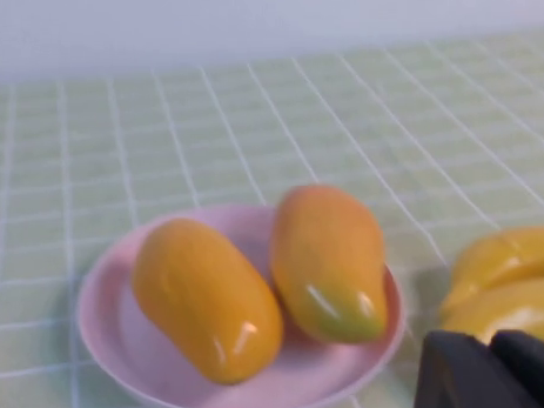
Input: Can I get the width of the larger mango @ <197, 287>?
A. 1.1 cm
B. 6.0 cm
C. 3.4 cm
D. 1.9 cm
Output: B
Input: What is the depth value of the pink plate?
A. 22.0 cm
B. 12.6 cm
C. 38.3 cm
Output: C
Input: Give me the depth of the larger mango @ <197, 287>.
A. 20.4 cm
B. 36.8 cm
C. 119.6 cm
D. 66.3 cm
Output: B
